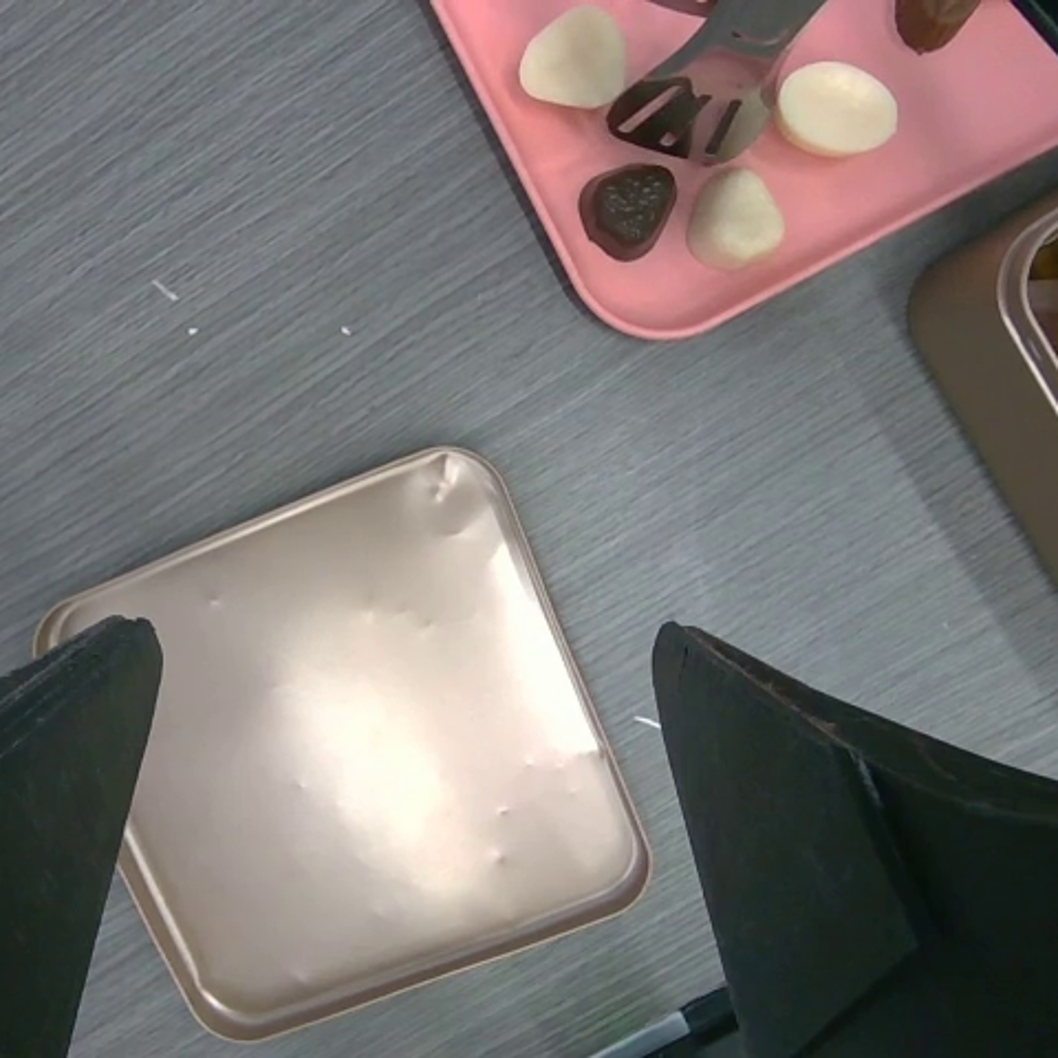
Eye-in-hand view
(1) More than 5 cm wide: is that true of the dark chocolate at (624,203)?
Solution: no
